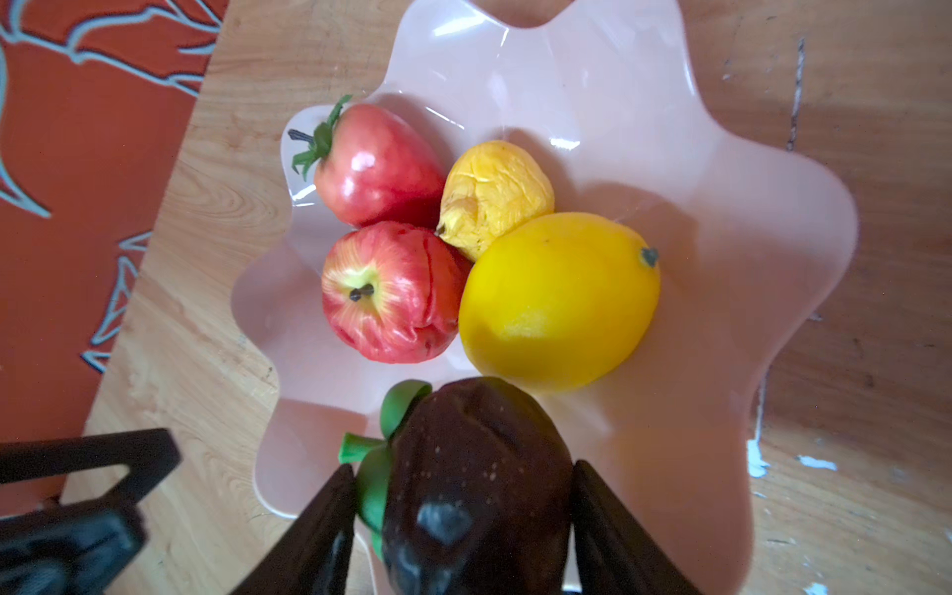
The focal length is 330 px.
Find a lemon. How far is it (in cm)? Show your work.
Pixel: (563, 286)
Edges: (472, 269), (643, 334)
Size in the image = √((643 - 472)² + (334 - 269)²) = 183 px
True size ≈ 6.6 cm
Depth = focal length × true size / size in the image = 330 × 6.6 / 183 = 11.9 cm
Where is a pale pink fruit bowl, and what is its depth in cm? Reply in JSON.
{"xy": [580, 88], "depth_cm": 15.2}
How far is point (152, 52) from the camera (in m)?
0.389
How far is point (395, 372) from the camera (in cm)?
19.7
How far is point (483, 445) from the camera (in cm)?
7.6
